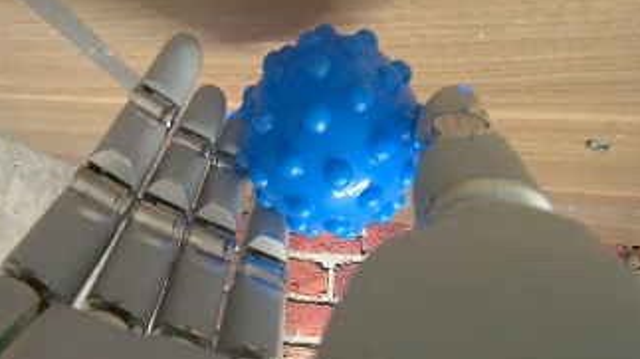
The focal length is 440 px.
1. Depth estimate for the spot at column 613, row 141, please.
Around 0.304 metres.
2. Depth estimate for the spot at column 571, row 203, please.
Around 0.496 metres.
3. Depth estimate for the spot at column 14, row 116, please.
Around 0.328 metres.
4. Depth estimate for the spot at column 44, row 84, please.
Around 0.255 metres.
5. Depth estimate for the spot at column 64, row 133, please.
Around 0.367 metres.
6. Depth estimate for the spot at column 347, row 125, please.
Around 0.123 metres.
